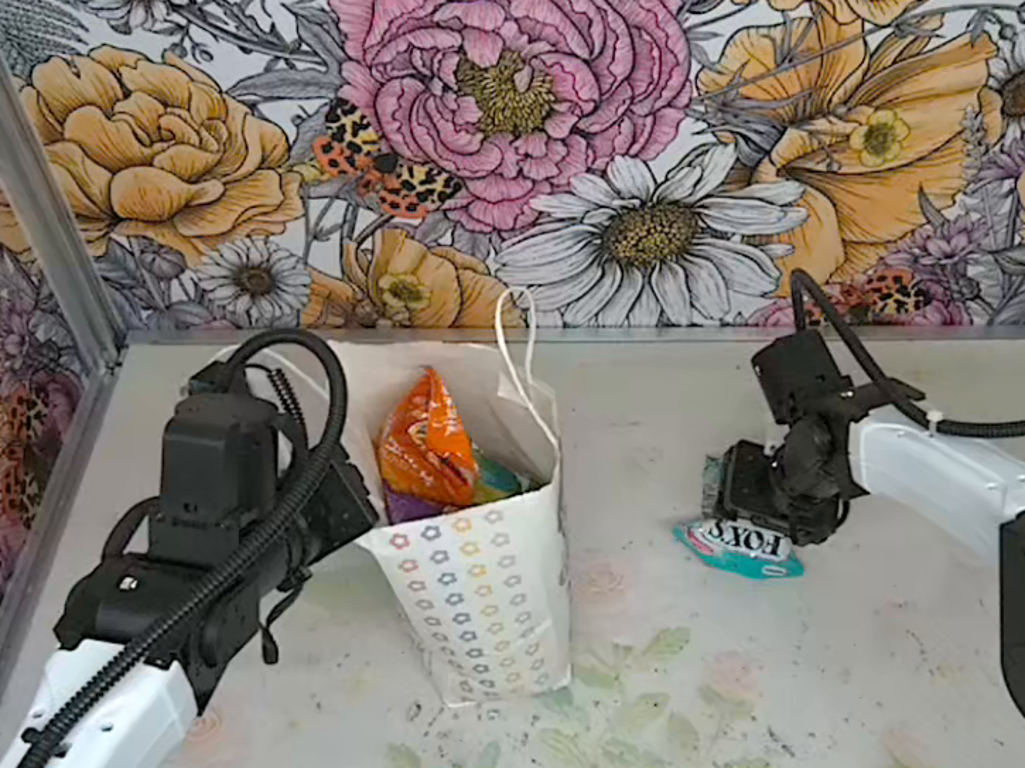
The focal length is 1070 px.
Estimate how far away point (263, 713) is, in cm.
94.3
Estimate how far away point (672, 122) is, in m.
1.06
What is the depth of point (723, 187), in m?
1.12
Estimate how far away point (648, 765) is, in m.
0.92
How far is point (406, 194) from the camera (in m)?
1.13
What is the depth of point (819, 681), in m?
0.97
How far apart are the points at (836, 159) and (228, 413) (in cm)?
72.8
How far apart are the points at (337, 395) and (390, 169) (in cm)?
55.7
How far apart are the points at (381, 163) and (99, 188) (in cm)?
30.1
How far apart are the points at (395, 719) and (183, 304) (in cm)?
58.3
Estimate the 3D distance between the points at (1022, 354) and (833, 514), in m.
0.44
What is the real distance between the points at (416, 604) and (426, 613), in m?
0.01
